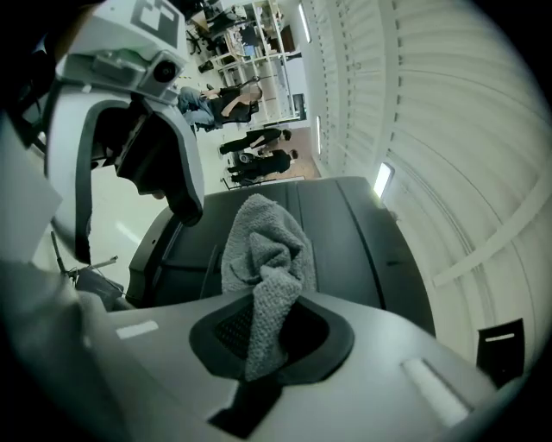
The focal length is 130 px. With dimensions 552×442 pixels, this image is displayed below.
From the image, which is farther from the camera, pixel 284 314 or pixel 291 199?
pixel 291 199

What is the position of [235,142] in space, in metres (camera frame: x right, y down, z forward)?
(-0.924, -1.693, 2.519)

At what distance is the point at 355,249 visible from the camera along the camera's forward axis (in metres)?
0.21

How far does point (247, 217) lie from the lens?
0.12 metres

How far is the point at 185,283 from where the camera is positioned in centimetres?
21.9

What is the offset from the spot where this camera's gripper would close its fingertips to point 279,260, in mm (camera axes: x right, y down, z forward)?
(9, -20, 0)

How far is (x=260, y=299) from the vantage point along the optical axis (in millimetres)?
77

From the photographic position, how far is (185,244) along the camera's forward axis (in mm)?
283

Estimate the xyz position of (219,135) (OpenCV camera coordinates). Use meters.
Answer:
(-1.290, -1.905, 2.458)

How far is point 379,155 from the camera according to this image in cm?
147.7

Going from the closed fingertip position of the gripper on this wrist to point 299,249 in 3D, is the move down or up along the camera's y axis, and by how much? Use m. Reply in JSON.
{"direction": "up", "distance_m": 0.027}

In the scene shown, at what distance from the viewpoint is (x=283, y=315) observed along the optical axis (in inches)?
3.04

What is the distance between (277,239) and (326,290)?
12.5 cm

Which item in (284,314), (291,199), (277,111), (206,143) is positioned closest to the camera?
(284,314)

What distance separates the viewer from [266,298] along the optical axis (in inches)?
3.05

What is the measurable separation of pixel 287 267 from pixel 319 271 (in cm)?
11.4

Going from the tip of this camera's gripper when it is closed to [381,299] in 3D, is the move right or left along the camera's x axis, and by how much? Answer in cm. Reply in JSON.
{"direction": "right", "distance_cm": 16.5}

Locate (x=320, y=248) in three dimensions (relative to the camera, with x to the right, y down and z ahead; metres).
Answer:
(0.076, 0.049, 0.221)

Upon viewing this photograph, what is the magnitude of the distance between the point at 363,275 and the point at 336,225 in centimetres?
10.7

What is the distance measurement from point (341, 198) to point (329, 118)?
4.33m

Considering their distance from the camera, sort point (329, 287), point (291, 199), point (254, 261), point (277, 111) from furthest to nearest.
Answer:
point (277, 111)
point (291, 199)
point (329, 287)
point (254, 261)

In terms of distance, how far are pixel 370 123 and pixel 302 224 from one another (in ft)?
8.24

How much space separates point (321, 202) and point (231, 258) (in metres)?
0.24

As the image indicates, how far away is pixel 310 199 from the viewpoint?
1.010 feet

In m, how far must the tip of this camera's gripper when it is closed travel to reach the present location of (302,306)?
0.04

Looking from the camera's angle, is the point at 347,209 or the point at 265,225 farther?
the point at 347,209

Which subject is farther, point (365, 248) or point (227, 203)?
point (227, 203)
